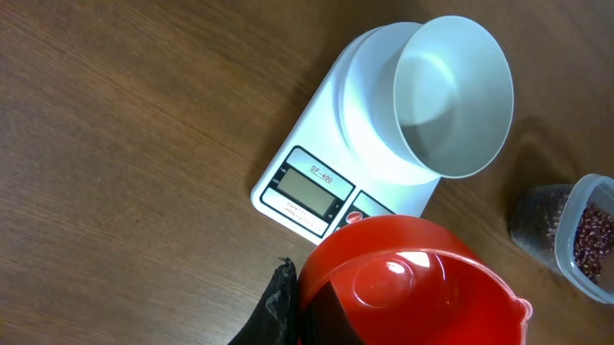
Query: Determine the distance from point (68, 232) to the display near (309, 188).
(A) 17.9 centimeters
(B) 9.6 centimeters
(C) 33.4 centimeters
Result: A
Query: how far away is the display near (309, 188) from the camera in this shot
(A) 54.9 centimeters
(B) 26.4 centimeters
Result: B
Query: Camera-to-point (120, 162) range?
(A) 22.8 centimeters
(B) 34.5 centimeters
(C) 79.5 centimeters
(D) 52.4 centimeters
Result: A
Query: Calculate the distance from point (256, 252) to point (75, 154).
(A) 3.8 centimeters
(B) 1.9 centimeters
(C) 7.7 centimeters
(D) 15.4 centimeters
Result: D
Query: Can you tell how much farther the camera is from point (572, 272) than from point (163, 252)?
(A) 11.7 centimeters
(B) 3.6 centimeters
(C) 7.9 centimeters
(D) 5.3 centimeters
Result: C
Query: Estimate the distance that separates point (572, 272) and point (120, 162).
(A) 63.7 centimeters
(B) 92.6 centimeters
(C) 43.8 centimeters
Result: C
